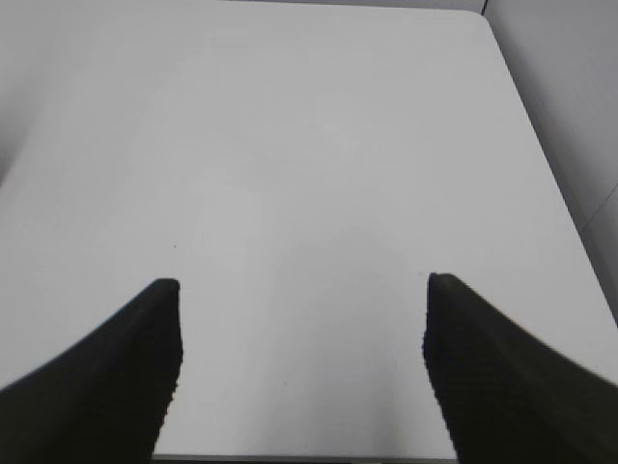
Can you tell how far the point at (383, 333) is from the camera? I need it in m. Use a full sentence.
The depth of the point at (383, 333) is 0.381 meters.

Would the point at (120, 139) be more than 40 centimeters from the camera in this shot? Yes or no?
yes

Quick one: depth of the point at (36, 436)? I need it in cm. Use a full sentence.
The point at (36, 436) lies at roughly 6.0 centimeters from the camera.

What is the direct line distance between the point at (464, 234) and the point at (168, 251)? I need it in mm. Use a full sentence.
The direct distance between the point at (464, 234) and the point at (168, 251) works out to 271 millimeters.

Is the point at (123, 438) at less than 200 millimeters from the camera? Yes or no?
yes

